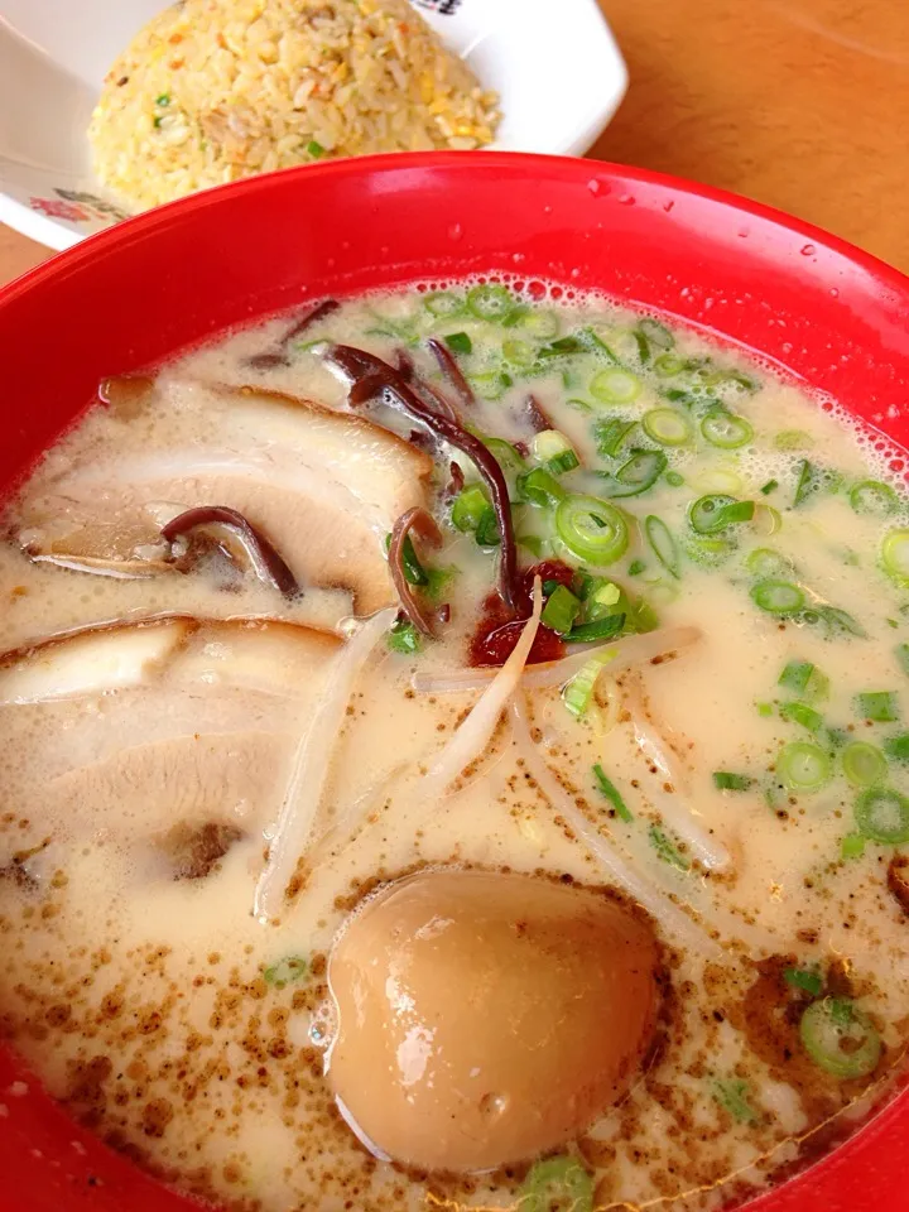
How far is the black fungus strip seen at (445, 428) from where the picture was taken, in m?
Approximately 0.253 m

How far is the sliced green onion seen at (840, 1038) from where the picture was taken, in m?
Approximately 0.208 m

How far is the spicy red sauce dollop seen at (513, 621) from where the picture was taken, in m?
Approximately 0.238 m

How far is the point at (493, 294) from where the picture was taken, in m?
Approximately 0.279 m

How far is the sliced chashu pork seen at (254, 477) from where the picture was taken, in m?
Approximately 0.253 m

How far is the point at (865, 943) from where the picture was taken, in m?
Approximately 0.215 m

